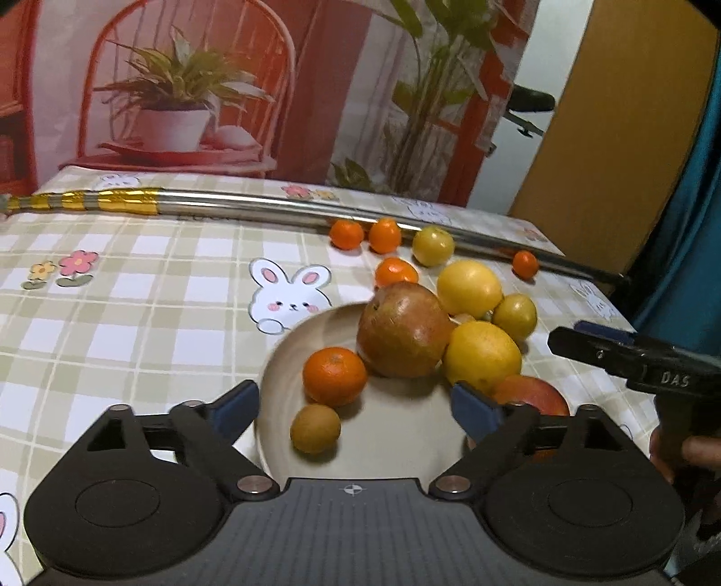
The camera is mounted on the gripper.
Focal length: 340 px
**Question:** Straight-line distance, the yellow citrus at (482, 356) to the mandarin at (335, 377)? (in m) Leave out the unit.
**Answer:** 0.091

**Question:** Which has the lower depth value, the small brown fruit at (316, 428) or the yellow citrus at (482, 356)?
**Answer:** small brown fruit

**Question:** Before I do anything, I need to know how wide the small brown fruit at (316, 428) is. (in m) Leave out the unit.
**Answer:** 0.024

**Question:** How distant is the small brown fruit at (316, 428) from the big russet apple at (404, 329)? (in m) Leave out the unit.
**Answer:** 0.077

